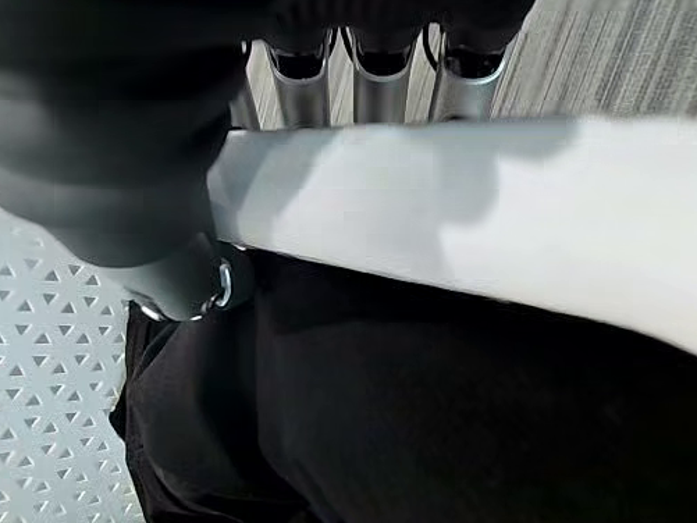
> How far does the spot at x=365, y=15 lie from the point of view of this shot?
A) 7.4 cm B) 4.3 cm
A) 7.4 cm
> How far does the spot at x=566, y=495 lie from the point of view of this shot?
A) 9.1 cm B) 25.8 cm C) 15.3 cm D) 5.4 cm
A) 9.1 cm
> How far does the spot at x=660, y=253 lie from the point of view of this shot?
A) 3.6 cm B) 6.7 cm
B) 6.7 cm
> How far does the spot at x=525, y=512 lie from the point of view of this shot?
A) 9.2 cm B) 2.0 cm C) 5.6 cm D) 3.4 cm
A) 9.2 cm
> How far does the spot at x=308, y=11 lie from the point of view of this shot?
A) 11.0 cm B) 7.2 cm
B) 7.2 cm
